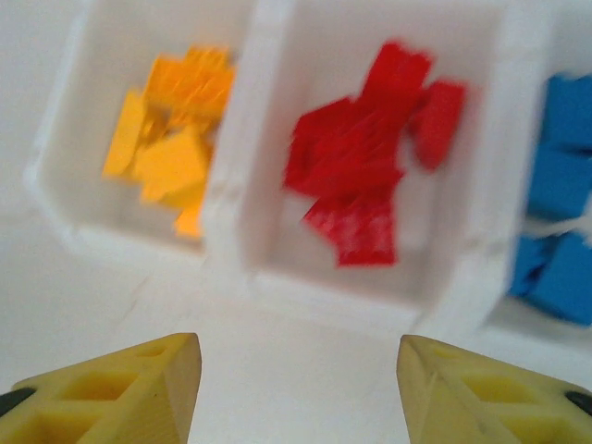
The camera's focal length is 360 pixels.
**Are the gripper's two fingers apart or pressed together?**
Apart, with a wide gap

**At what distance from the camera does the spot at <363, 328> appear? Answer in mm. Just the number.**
201

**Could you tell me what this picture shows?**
It is a slightly blurry view from above of white bins holding orange-yellow, red and blue pieces, with two yellow gripper fingers at the bottom edge.

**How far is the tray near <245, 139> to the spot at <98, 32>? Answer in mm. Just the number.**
126

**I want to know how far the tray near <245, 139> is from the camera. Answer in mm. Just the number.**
179

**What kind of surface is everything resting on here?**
Everything rests on a plain, pale surface that looks white or off-white.

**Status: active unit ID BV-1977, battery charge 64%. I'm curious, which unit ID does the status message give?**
The unit ID given is BV-1977.

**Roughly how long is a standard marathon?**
About 42.2 kilometres

